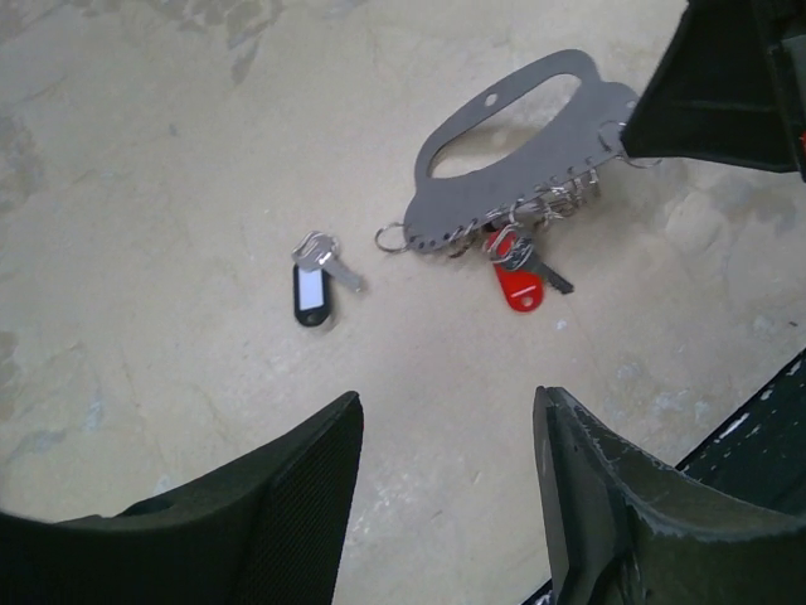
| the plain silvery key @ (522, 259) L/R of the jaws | right |
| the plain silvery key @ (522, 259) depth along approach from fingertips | 14.2 centimeters |
